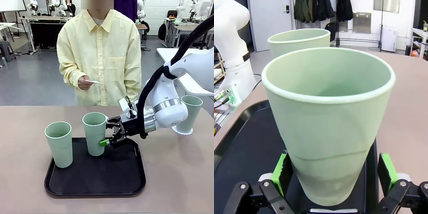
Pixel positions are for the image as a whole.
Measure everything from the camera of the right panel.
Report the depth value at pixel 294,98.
Close to 0.07 m.

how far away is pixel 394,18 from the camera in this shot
3.09 m or so.

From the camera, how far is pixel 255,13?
Roughly 3.38 m from the viewpoint.

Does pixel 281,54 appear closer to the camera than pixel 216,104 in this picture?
Yep.

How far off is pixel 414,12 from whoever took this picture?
Looks like 2.88 m.

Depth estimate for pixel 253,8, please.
Maybe 3.30 m.

